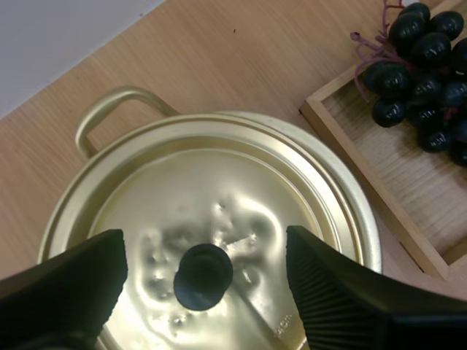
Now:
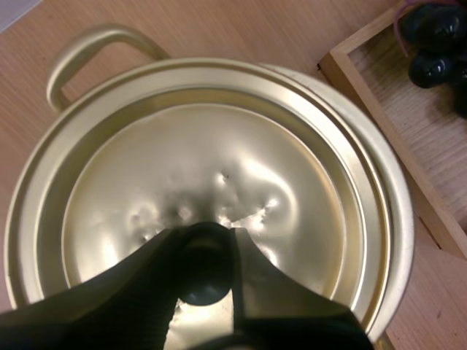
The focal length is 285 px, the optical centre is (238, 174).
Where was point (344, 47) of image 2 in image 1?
[317, 96]
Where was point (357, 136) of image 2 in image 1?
[325, 167]
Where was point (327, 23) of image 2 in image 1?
[306, 77]
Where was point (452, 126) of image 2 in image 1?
[419, 159]
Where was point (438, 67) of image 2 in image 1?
[394, 110]
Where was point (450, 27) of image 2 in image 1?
[395, 80]
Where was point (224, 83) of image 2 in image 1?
[214, 127]
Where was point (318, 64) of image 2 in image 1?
[299, 109]
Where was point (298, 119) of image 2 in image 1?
[276, 155]
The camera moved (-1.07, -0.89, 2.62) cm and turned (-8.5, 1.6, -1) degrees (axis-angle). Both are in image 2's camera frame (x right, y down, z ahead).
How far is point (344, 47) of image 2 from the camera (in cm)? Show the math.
In image 1: (317, 96)
Lens distortion: small
With the camera's turn undone = (317, 96) rotated by (8.5, -1.6, 1) degrees = (314, 50)
Shift in x = 314 - 344 = -30 px
Pixels from centre = 314 - 238 = 76 px
Depth = (focal length * move right - pixels from centre * move ahead) / shift = (285 * (-1.07) - 76 * 2.62) / (-30) = (-304.95 - 199.12) / (-30) = -504.07 / (-30) = 16.8 cm
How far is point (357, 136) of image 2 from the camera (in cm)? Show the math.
In image 1: (325, 167)
Lens distortion: small
With the camera's turn undone = (325, 167) rotated by (8.5, -1.6, 1) degrees = (318, 126)
Shift in x = 318 - 357 = -39 px
Pixels from centre = 318 - 238 = 80 px
Depth = (focal length * move right - pixels from centre * move ahead) / shift = (285 * (-1.07) - 80 * 2.62) / (-39) = (-304.95 - 209.6) / (-39) = -514.55 / (-39) = 13.2 cm
